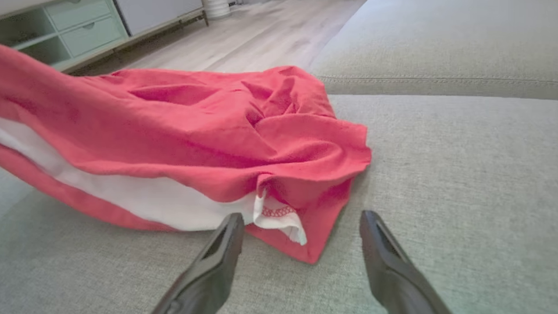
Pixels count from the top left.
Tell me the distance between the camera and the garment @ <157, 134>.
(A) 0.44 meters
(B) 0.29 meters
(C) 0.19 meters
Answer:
C
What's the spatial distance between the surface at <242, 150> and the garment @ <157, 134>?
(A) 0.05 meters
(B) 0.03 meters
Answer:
A
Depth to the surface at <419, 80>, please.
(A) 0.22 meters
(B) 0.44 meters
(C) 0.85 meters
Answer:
B
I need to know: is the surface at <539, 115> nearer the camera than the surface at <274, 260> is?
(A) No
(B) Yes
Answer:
A
